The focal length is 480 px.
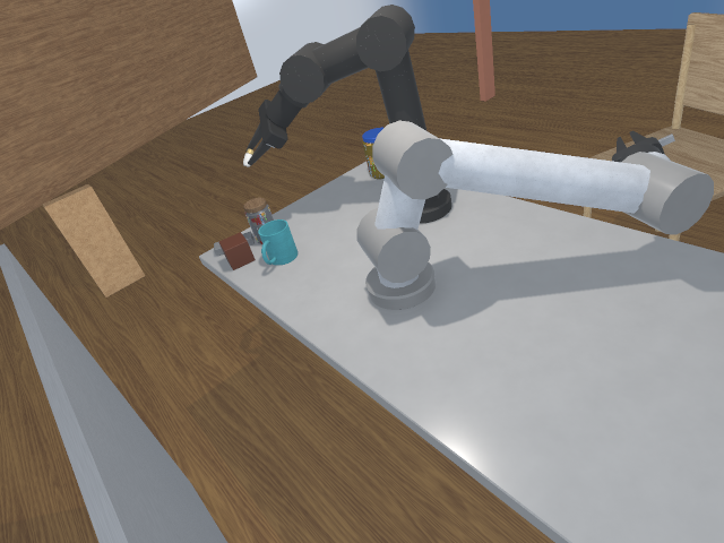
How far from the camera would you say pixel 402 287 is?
948mm

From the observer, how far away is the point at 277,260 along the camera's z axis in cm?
117.1

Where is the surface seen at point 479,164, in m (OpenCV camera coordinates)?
(0.198, -0.181, 0.814)

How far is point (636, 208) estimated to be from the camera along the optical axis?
2.688ft

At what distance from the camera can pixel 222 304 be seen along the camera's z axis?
2.34m

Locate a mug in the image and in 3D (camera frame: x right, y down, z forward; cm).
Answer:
[277,243], at (-20.0, -6.6, 114.2)

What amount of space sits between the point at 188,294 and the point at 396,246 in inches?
74.04

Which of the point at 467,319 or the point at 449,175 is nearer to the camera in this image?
the point at 449,175

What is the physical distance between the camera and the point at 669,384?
694 millimetres

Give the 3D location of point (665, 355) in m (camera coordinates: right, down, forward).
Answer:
(0.463, 0.128, 0.733)

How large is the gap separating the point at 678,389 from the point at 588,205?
325 millimetres

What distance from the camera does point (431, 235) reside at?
3.731ft

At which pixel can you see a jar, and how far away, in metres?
[257, 215], 1.219 metres

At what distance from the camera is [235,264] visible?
1201mm

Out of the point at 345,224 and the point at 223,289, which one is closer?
the point at 345,224

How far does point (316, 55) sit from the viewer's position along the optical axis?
3.443 ft

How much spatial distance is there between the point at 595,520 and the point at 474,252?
58.4 cm

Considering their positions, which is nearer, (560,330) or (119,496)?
(119,496)

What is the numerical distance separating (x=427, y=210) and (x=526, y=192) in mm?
361

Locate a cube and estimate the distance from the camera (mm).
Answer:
[236,250], 1186 mm
